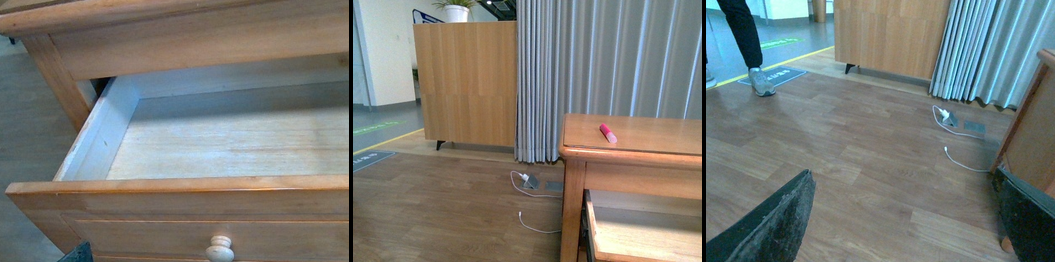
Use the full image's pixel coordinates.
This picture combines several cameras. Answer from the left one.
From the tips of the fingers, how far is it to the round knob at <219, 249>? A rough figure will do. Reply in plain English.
Straight-line range from the fingertips to the round knob at <219, 249>: 0.19 m.
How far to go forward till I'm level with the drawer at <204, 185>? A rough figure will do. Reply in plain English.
For the fingertips to be even with the drawer at <204, 185>, the arm must advance 0.14 m.
